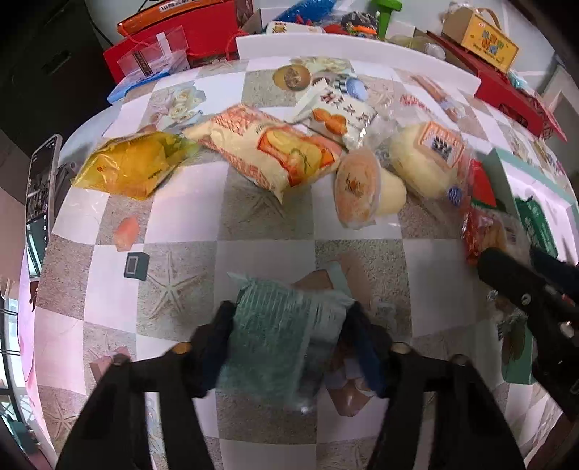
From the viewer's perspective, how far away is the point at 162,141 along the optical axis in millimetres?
139

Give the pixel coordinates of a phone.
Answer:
(42, 184)

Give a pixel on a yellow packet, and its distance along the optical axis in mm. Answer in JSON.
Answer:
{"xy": [134, 166], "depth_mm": 124}

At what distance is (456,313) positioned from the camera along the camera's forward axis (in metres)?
0.121

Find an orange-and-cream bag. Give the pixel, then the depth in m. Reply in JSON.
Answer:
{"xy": [275, 148], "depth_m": 0.123}

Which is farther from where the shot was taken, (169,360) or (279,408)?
(279,408)

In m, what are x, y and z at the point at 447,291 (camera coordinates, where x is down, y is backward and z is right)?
(0.030, -0.126, 0.112)

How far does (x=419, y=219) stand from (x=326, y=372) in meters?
0.122

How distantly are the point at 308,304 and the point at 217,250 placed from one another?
7.1 centimetres

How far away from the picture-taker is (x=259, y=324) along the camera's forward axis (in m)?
0.095

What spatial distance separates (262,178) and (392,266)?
0.334 ft

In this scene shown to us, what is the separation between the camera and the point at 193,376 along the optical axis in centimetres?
6.3

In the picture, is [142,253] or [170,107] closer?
[142,253]

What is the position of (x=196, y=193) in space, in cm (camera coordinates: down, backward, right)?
(-4.1, -15.3, -6.9)

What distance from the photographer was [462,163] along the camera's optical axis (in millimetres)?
108

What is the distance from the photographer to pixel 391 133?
0.127 meters

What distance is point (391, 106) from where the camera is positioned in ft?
0.393

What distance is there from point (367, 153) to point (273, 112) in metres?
0.108

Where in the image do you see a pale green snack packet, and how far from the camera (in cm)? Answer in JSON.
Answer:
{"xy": [282, 325], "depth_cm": 9.5}

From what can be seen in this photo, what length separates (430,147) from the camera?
0.361 ft

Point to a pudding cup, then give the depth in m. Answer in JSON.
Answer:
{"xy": [358, 188], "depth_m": 0.122}

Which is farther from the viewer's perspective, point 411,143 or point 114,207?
point 114,207
